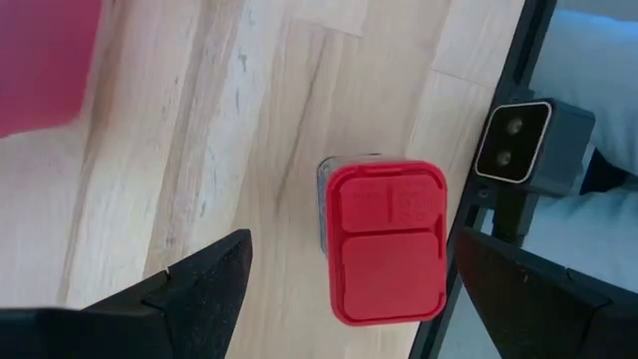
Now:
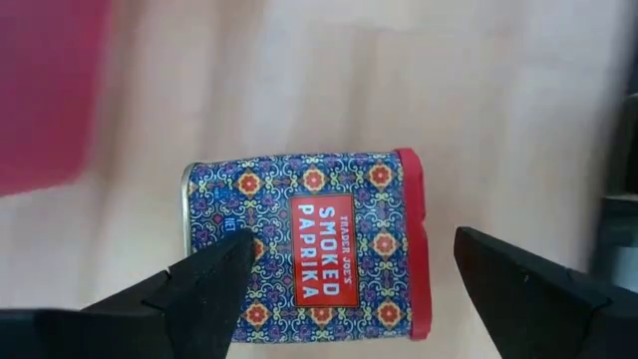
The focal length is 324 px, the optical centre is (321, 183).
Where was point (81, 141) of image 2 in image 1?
[73, 90]
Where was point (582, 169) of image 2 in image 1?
[460, 154]
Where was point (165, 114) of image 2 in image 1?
[153, 76]
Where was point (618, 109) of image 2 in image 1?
[487, 115]
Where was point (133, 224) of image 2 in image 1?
[117, 165]
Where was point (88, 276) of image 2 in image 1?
[74, 206]
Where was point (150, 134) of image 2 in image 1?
[137, 91]
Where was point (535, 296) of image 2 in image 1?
on the gripper
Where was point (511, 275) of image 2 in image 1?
on the gripper
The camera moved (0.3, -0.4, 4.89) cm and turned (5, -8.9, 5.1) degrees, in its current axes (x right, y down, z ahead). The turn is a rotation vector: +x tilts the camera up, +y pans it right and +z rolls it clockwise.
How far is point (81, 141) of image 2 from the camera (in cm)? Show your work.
In image 1: (73, 90)
Lens distortion: small
With the camera's turn undone = (73, 90) rotated by (-5, 8.9, -5.1) degrees = (143, 145)
Parallax in x = 143 - 81 = 62 px
Pixels from centre = 143 - 321 = -178 px
Depth = (focal length × move right - pixels from centre × move ahead) / parallax = (324 × 0.3 - (-178) × 4.89) / 62 = (97.2 - (-870.42)) / 62 = 967.62 / 62 = 15.6 cm
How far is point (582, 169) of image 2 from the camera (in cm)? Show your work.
In image 1: (460, 154)
Lens distortion: small
With the camera's turn undone = (460, 154) rotated by (-5, 8.9, -5.1) degrees = (521, 166)
Parallax in x = 521 - 582 = -61 px
Pixels from centre = 521 - 321 = 200 px
Depth = (focal length × move right - pixels from centre × move ahead) / parallax = (324 × 0.3 - 200 × 4.89) / (-61) = (97.2 - 978) / (-61) = -880.8 / (-61) = 14.4 cm
